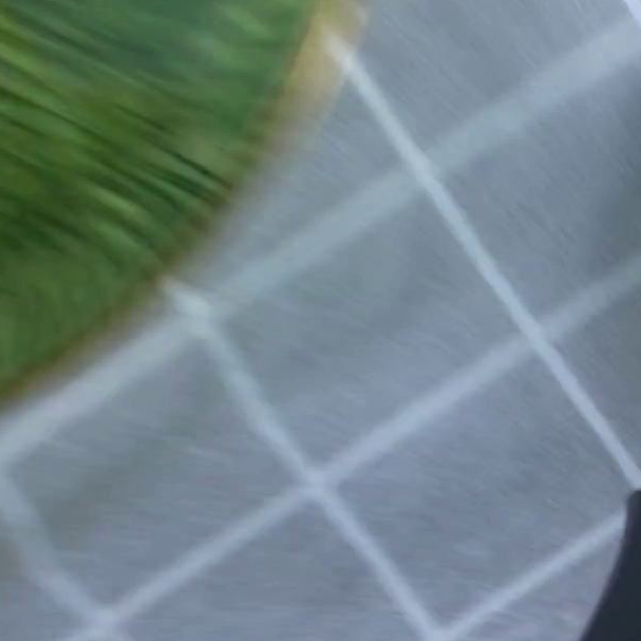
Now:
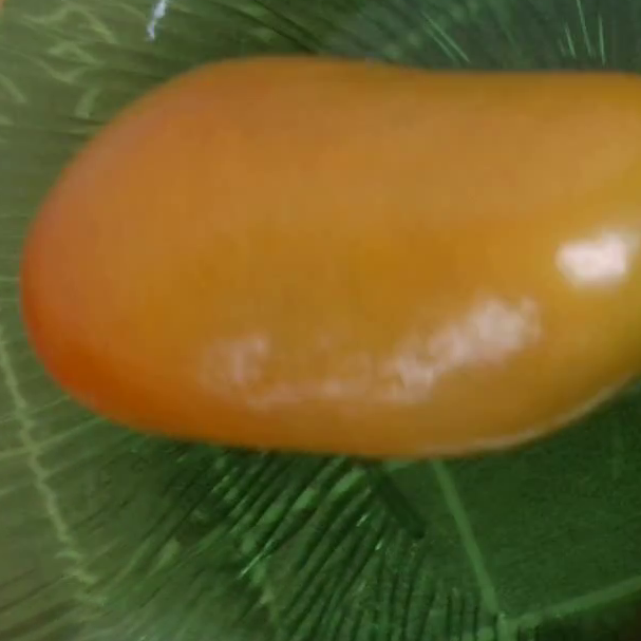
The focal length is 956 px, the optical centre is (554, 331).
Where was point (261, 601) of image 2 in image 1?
out of view
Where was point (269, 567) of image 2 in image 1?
out of view
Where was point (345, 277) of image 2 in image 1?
out of view
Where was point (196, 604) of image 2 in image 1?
out of view
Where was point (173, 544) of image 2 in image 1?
out of view
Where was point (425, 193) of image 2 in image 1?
out of view
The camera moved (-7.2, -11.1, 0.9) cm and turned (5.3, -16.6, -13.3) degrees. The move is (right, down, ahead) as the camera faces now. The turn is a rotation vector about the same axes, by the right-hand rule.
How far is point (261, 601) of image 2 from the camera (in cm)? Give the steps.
In image 1: out of view, so can't triangulate
Depth by eye ≈ 21.6 cm
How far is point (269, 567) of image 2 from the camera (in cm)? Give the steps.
In image 1: out of view, so can't triangulate
Depth by eye ≈ 21.7 cm
